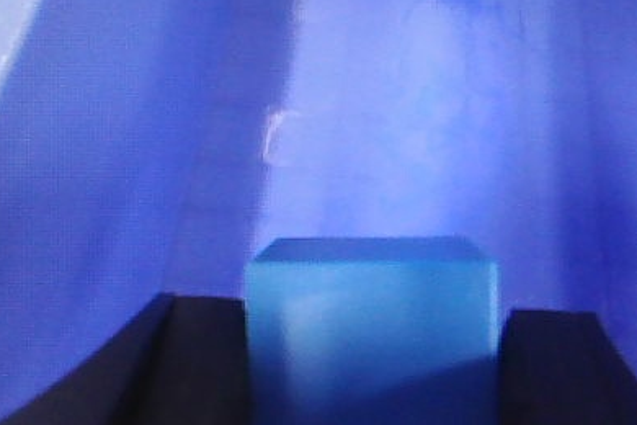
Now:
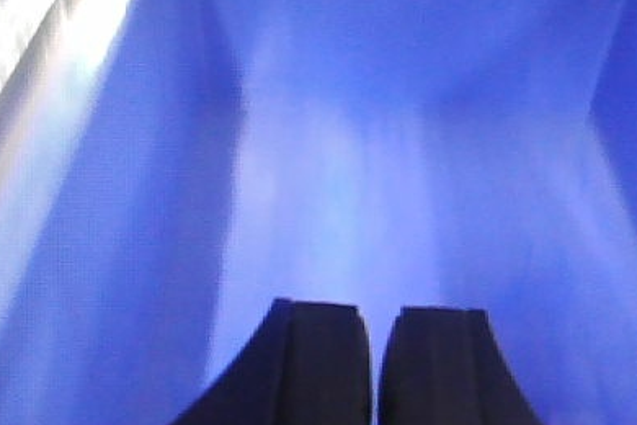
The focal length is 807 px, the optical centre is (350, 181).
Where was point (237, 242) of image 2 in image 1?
[284, 169]
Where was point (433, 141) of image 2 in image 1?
[567, 31]
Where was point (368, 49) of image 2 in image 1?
out of view
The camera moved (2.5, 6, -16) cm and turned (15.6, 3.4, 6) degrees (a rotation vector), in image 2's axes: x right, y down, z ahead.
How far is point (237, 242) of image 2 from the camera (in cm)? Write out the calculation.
Match in image 1: (284, 169)
Lens distortion: small
Without the rotation = (284, 169) rotated by (-15.6, -3.4, -6) degrees = (243, 404)
Parallax in y = 404 − 242 = 162 px
Pixels from centre = 404 − 181 = 223 px
Depth = (focal length × move down − pixels from centre × move ahead) / parallax = (807 × 6 − 223 × (-16)) / 162 = (4842 − (-3568)) / 162 = 8410 / 162 = 51.9 cm
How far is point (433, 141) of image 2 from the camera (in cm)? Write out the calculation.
Match in image 1: (567, 31)
Lens distortion: small
Without the rotation = (567, 31) rotated by (-15.6, -3.4, -6) degrees = (508, 234)
Parallax in y = 234 − 141 = 93 px
Pixels from centre = 234 − 181 = 53 px
Depth = (focal length × move down − pixels from centre × move ahead) / parallax = (807 × 6 − 53 × (-16)) / 93 = (4842 − (-848)) / 93 = 5690 / 93 = 61.2 cm
